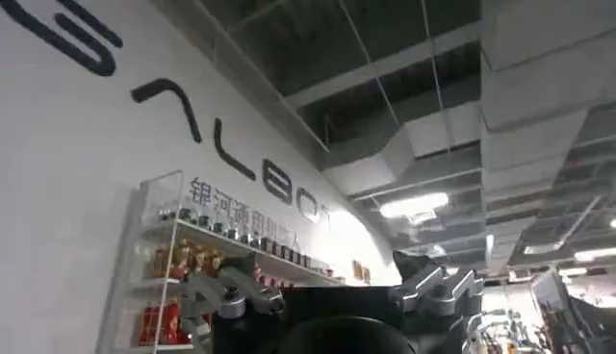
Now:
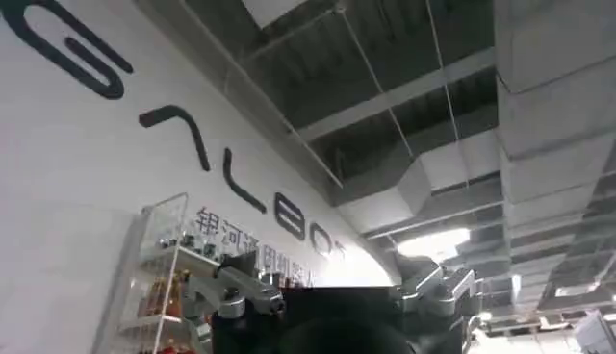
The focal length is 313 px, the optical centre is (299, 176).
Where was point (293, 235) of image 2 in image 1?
[280, 199]
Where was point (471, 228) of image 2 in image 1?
[450, 192]
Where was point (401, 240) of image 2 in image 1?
[385, 201]
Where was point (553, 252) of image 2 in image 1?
[525, 215]
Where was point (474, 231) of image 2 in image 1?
[452, 195]
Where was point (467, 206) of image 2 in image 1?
[447, 172]
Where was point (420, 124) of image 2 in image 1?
[408, 87]
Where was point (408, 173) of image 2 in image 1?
[394, 137]
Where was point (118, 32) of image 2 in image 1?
out of view
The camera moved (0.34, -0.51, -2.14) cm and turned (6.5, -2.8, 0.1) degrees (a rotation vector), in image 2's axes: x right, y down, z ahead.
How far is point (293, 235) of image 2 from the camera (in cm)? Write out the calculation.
Match in image 1: (280, 199)
Lens distortion: small
With the camera's turn undone = (280, 199) rotated by (-6.5, 2.8, -0.1) degrees = (295, 235)
Shift in x = 295 - 293 = 2 px, too small to triangulate
Depth ~ 133.2 cm
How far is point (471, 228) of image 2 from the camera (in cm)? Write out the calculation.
Match in image 1: (450, 192)
Lens distortion: small
With the camera's turn undone = (450, 192) rotated by (-6.5, 2.8, -0.1) degrees = (471, 229)
Shift in y = 229 - 228 = 1 px, too small to triangulate
Depth ~ 220.3 cm
